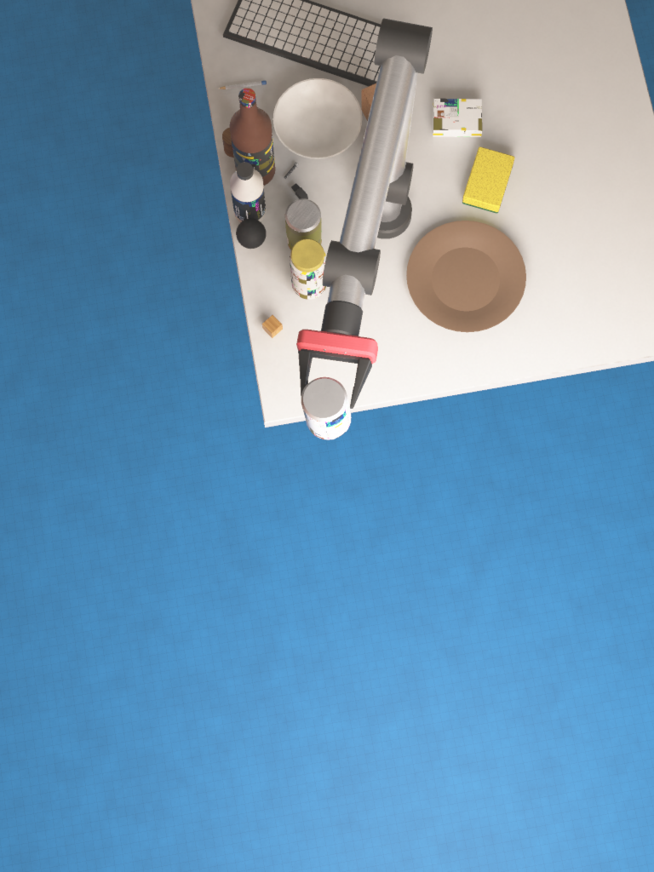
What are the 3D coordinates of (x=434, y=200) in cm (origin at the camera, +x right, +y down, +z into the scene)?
(20.5, -44.8, 329.3)

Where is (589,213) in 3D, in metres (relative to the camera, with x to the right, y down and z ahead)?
(0.498, -0.423, 3.282)

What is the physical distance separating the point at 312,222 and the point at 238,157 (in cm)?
19.5

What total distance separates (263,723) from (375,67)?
1448mm

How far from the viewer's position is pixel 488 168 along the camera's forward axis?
3276 mm

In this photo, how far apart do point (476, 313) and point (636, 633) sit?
1023 millimetres

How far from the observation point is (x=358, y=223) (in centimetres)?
282.3

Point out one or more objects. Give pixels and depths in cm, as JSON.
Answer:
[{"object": "keyboard", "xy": [308, 36], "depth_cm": 337.8}, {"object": "box", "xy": [457, 117], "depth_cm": 330.9}]

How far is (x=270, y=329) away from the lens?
319.4cm

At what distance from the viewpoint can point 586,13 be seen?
133.93 inches

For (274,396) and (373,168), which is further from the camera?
(274,396)

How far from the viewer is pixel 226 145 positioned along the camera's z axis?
3280 millimetres

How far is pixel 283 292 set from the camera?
3.243 meters

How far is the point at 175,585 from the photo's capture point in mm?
3914

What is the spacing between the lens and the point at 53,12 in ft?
14.194

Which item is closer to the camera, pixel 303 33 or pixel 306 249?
pixel 306 249

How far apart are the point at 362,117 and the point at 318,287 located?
0.384 metres

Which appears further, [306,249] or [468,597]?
[468,597]
